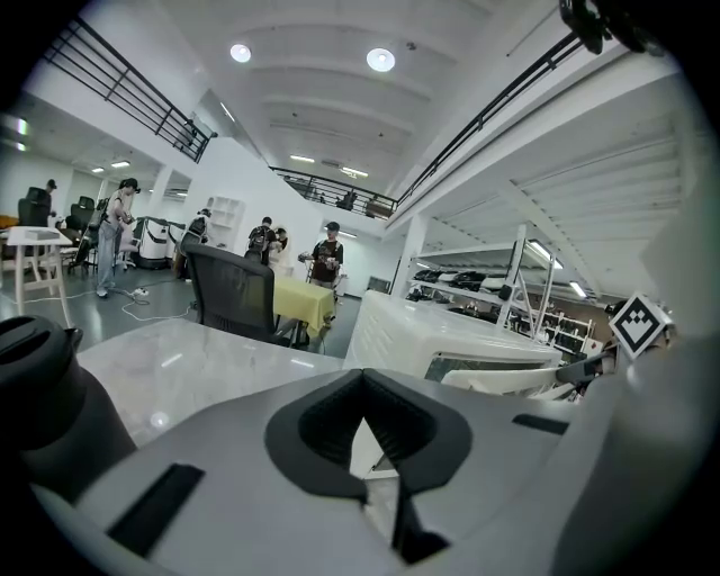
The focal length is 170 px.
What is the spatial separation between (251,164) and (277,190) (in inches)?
39.62

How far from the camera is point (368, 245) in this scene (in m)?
5.71

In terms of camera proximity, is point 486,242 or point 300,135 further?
point 300,135

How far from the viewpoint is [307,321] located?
4.441 feet

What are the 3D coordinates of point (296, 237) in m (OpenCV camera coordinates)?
(-1.427, -1.110, 3.531)

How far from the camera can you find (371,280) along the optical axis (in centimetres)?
587.1

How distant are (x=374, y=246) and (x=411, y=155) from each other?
3337 millimetres

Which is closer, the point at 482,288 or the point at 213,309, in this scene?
the point at 213,309

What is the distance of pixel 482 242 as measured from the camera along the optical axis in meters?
3.57

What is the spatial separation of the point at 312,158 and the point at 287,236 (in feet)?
18.51

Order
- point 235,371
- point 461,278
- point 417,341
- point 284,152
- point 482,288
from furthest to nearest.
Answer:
point 284,152 > point 461,278 > point 482,288 > point 235,371 > point 417,341

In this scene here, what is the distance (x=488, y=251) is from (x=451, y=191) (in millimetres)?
1044

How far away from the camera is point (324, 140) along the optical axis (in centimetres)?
523.9

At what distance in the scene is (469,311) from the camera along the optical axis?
5.179ft

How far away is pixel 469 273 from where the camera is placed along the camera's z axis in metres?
1.60

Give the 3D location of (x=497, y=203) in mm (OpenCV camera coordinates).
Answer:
(1962, -1229, 1911)

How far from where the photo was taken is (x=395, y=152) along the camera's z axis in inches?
204.09

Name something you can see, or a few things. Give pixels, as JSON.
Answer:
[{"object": "tipped door", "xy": [507, 377]}]
